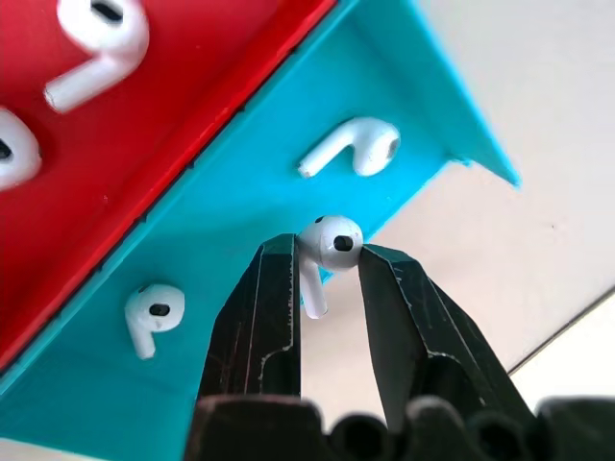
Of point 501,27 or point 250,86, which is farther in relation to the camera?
point 501,27

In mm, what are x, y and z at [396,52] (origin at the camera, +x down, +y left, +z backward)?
(-46, -24, -99)

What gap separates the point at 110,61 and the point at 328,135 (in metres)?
0.061

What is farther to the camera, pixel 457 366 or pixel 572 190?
pixel 572 190

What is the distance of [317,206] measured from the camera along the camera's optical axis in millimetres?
128

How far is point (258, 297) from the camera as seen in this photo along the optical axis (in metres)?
0.071

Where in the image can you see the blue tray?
(250, 250)

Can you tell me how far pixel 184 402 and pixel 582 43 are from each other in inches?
7.68

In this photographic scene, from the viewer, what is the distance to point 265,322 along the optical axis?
0.065 metres

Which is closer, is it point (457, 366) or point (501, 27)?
point (457, 366)

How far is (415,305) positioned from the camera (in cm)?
7.0

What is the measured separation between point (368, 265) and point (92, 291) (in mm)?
66

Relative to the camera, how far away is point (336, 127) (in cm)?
11.6

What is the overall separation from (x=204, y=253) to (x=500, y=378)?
0.297ft

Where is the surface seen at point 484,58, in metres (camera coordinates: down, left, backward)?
(-0.056, -0.059, -0.123)

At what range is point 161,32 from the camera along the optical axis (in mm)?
92

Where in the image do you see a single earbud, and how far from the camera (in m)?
[331,246], 0.097 m

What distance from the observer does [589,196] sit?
0.556 feet

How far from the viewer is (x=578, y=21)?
0.414 ft
